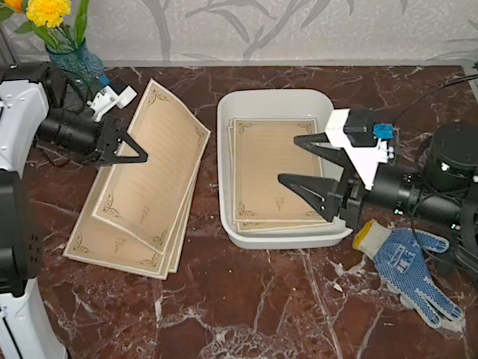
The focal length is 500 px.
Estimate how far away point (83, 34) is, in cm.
100.5
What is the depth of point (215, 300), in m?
0.87
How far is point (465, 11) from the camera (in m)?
1.16
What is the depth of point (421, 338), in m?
0.83
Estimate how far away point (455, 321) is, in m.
0.84
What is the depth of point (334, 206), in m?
0.55
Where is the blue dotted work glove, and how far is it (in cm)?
(402, 256), 91.1 cm
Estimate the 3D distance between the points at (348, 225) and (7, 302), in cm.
38.9
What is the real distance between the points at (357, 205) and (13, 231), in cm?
35.8
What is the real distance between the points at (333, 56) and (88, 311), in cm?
81.0
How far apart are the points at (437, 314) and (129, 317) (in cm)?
53.0
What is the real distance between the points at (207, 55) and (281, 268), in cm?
57.0
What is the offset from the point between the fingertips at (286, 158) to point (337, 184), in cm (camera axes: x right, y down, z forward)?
4.7, 2.1, -6.9
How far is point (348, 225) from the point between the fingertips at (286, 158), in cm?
10.5
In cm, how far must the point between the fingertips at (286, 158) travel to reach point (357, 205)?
11.2
